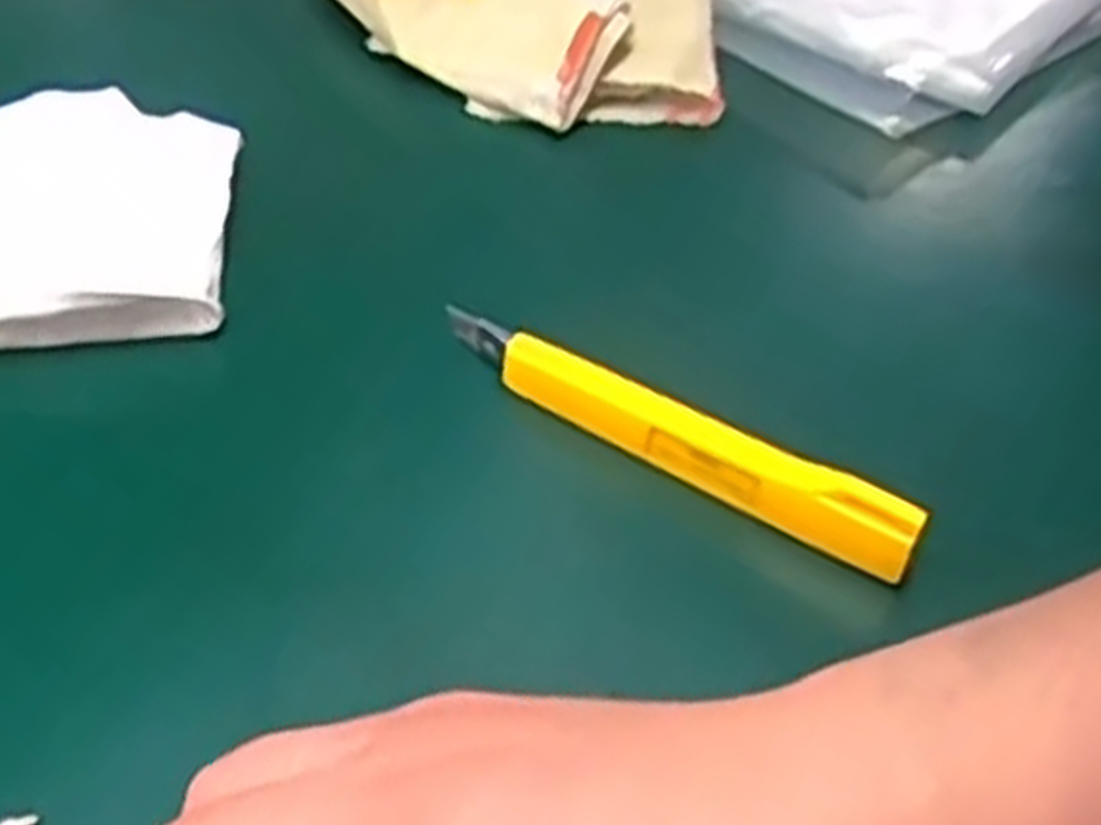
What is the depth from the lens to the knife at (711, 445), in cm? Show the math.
Edge pixels: (449, 318), (914, 551)
Real size across the line of sight ≈ 13.3 cm
Apparent size = √((914 − 449)² + (551 − 318)²) = 520 px
Focal length ≈ 1400 px
Depth = focal length × real size / apparent size = 1400 × 13.3 / 520 = 35.8 cm
